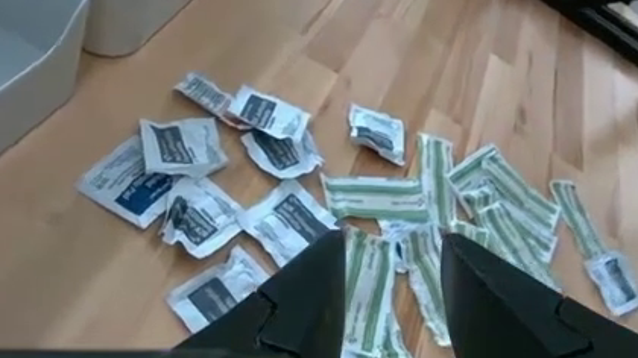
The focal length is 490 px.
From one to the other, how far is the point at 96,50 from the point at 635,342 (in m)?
0.351

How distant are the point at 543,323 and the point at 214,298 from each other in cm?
23.8

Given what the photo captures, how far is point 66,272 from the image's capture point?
0.262 meters

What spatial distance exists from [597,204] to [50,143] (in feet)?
1.528

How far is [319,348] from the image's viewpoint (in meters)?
0.070

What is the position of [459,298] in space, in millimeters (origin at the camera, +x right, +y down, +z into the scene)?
(27, 23, 92)

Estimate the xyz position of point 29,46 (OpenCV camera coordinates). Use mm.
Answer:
(-182, -84, 322)

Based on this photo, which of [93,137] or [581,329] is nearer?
[581,329]

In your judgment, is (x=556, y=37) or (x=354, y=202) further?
(x=556, y=37)

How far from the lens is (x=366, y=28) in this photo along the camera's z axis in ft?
1.570

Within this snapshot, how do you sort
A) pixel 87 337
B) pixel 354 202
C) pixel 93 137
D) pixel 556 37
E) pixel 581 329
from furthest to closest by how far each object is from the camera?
1. pixel 556 37
2. pixel 354 202
3. pixel 93 137
4. pixel 87 337
5. pixel 581 329

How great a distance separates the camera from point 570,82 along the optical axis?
57.9cm

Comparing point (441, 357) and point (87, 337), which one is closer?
point (87, 337)

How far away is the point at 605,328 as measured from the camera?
6.2cm

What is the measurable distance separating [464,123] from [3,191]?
35.9 cm

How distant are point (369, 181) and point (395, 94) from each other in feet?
0.356

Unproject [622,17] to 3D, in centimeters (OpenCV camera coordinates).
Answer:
(45.5, -24.3, 70.0)

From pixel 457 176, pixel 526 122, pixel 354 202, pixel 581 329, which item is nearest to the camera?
pixel 581 329

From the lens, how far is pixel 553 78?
569 mm

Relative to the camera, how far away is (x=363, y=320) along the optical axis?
30.4 cm

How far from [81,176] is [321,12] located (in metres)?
0.270

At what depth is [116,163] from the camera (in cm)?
30.3

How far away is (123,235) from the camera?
28.3cm
